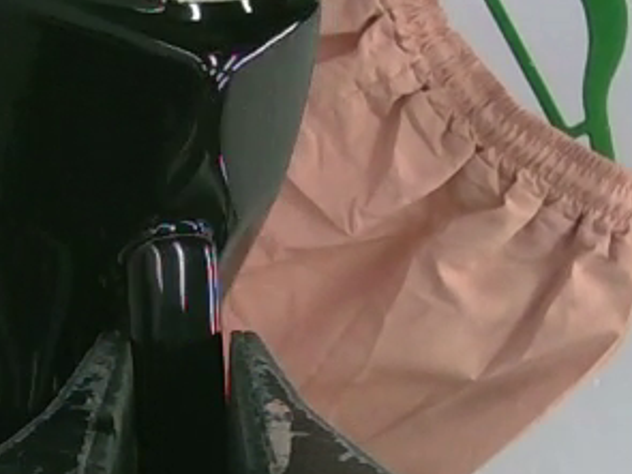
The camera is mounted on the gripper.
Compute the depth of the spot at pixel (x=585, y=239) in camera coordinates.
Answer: 549 mm
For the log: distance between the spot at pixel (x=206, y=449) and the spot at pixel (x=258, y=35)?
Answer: 60 mm
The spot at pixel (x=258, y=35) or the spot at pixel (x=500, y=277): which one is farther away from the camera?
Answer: The spot at pixel (x=500, y=277)
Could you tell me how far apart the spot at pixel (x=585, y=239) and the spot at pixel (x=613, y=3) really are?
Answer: 132 mm
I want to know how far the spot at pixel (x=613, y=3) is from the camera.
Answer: 540 mm
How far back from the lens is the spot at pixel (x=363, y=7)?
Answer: 550 mm
